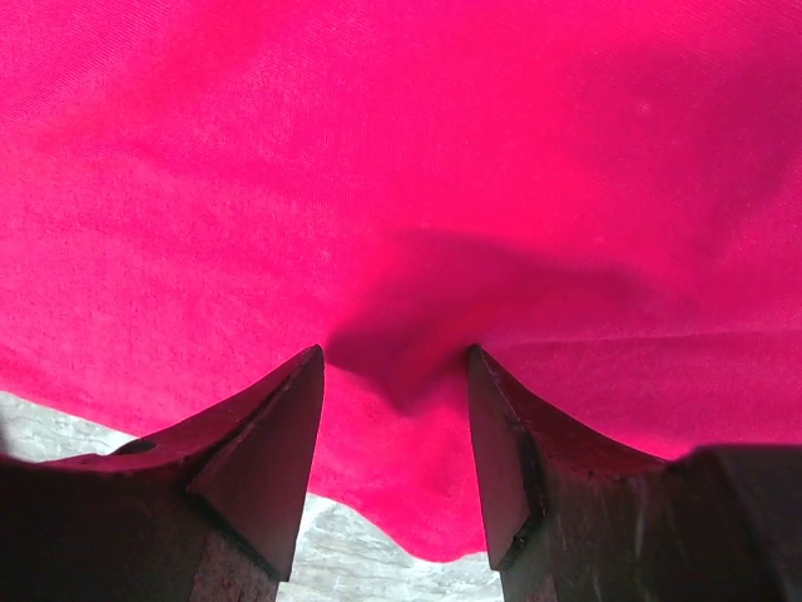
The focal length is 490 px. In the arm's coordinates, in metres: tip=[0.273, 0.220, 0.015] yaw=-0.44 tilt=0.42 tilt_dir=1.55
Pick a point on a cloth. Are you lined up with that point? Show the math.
Cloth: at (401, 151)
Where the gripper would land: (395, 353)
Offset right in the picture ~ 0.003 m
Offset up in the picture ~ 0.062 m
Picture right, in the arm's axes = (cos(yaw), sin(yaw)) = (cos(-0.44), sin(-0.44)) = (0.905, -0.426)
Picture up, in the arm's axes = (-sin(yaw), cos(yaw)) = (0.426, 0.905)
Move = offset right * picture right + offset up * picture up = 0.003 * (0.905, -0.426) + 0.062 * (0.426, 0.905) = (0.029, 0.055) m
New position = tip + move = (0.273, 0.220) + (0.029, 0.055) = (0.302, 0.275) m
Distance to move = sqrt(0.029**2 + 0.055**2) = 0.062 m
Lined up (within 0.02 m)? 0.062 >= 0.02, so no
